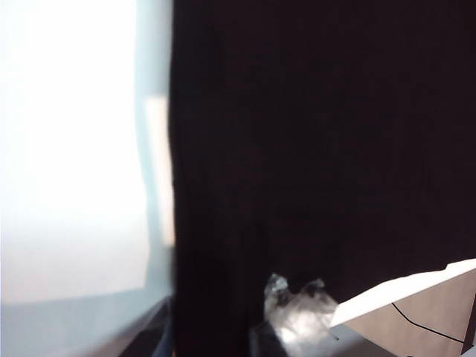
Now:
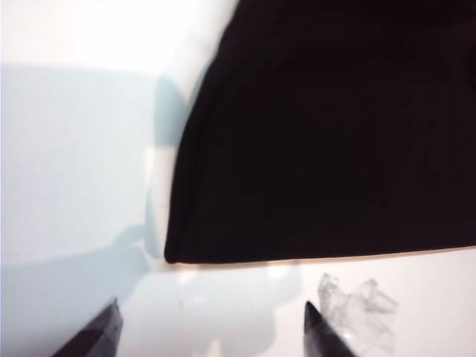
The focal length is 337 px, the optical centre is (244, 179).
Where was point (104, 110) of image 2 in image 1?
out of view
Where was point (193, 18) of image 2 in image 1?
out of view
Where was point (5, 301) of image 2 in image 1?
out of view
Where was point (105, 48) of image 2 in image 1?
out of view
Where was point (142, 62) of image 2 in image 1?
out of view
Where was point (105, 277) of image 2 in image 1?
out of view
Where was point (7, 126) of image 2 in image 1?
out of view
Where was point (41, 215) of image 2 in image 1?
out of view
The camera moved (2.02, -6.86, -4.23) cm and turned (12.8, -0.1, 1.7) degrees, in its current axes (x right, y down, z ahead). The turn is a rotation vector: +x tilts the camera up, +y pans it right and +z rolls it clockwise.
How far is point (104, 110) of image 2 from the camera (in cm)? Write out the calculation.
Match in image 1: out of view, so can't triangulate
Depth by eye ≈ 12.3 cm
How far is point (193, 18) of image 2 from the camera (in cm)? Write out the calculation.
Match in image 1: out of view, so can't triangulate
Depth by eye ≈ 14.1 cm
